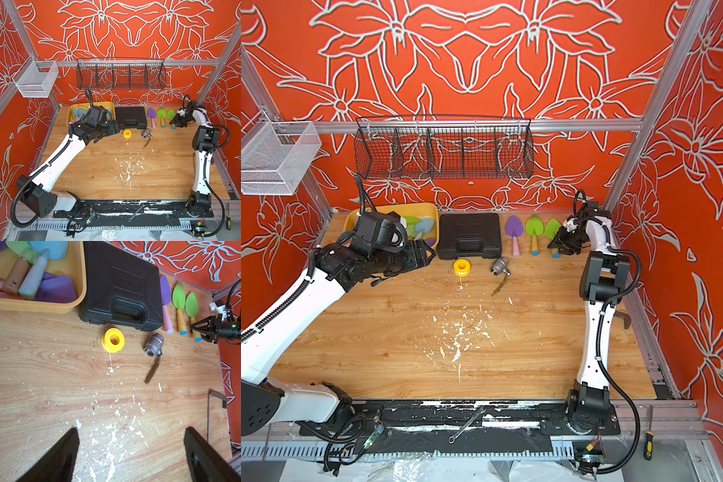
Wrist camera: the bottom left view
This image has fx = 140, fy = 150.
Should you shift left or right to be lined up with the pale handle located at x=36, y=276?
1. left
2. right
1

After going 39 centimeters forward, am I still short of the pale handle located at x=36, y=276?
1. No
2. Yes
1

